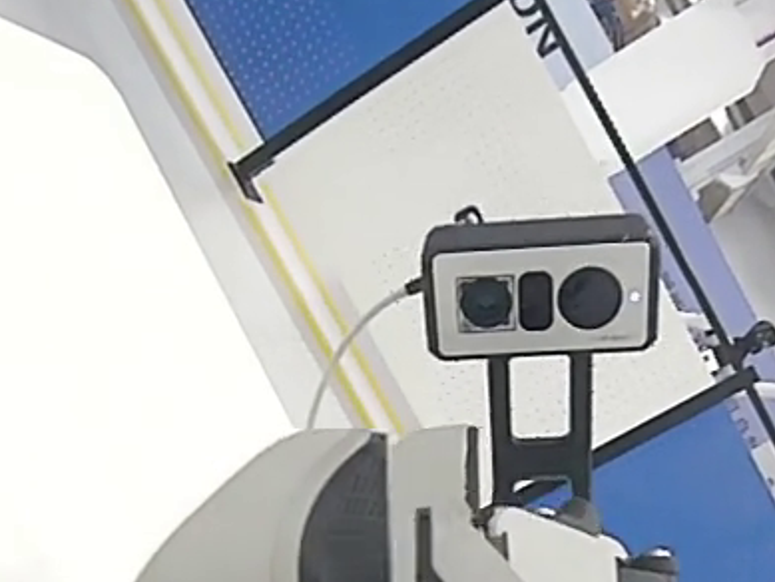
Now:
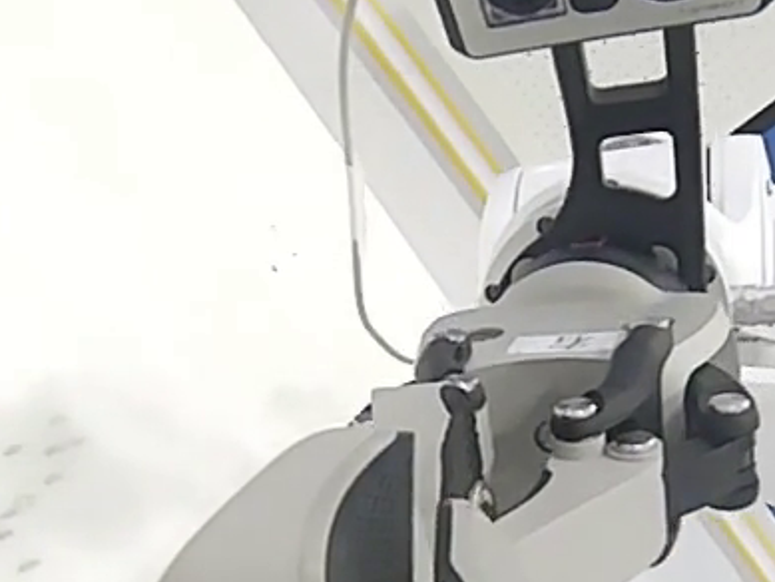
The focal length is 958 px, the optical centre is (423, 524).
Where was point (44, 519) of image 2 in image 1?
out of view
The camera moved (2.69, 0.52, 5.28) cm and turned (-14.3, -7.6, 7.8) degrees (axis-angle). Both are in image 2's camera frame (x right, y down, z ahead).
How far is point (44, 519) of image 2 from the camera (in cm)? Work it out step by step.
Same point in image 1: out of view, so can't triangulate
Depth ~ 30.1 cm
